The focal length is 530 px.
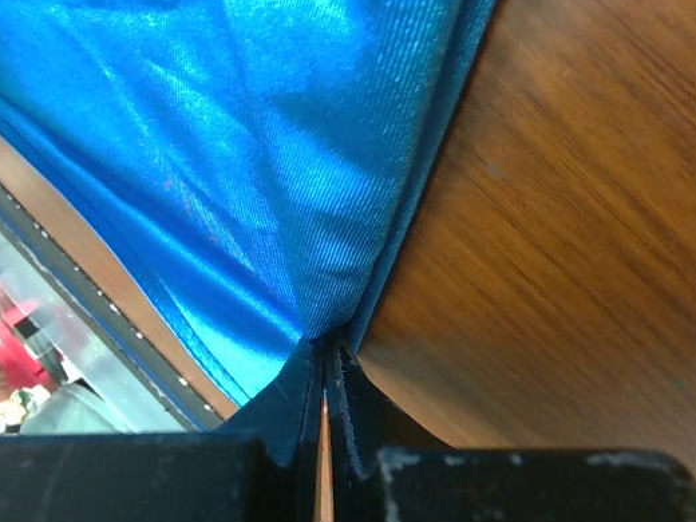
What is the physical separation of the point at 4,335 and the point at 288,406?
43.60 inches

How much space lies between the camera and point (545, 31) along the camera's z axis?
6.5cm

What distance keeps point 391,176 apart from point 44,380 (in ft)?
3.649

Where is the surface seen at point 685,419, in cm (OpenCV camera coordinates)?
(5.6, 2.6, 8.7)

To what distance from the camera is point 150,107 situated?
0.141 meters

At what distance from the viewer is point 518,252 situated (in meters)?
0.089

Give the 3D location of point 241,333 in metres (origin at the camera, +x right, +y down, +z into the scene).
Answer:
(-0.036, 0.025, 0.177)

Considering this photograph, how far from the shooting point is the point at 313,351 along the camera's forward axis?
126 mm

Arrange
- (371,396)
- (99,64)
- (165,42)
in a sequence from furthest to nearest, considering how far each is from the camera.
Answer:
(99,64) > (165,42) > (371,396)

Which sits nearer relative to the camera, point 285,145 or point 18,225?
point 285,145

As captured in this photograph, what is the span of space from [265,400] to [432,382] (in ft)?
0.177

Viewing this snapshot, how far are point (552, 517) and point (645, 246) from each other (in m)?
0.055

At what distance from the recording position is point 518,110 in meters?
0.074

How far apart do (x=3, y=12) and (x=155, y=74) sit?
0.083 m

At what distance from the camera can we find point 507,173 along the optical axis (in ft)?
0.266

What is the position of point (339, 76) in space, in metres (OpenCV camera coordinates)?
(-0.002, -0.030, 0.088)

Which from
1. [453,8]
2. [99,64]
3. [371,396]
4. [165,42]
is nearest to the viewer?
[453,8]

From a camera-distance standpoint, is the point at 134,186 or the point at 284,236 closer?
the point at 284,236

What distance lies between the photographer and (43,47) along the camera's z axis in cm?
16.5

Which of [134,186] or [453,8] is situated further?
[134,186]

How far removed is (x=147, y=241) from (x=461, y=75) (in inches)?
5.87

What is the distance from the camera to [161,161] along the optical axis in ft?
0.509

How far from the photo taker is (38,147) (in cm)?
22.0
